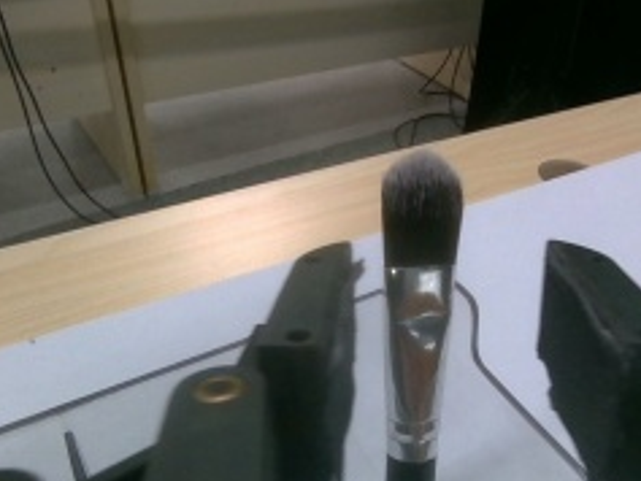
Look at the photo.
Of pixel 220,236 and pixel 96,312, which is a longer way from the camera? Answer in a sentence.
Given pixel 220,236 and pixel 96,312, the farther one from the lens is pixel 220,236.
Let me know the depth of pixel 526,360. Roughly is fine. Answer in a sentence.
Pixel 526,360 appears at a camera distance of 10 in.
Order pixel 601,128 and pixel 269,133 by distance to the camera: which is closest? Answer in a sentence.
Measured from the camera, the closer of pixel 601,128 and pixel 269,133 is pixel 601,128.
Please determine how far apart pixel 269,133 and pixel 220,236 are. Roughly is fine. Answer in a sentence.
Pixel 269,133 and pixel 220,236 are 57 in apart.
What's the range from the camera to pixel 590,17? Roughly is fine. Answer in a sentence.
From the viewpoint of this photo, pixel 590,17 is 50 in away.
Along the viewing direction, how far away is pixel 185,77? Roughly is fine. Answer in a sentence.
The camera is separated from pixel 185,77 by 55 in.
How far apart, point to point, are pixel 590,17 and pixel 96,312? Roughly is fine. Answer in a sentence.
The real-world distance between pixel 590,17 and pixel 96,312 is approximately 52 in.
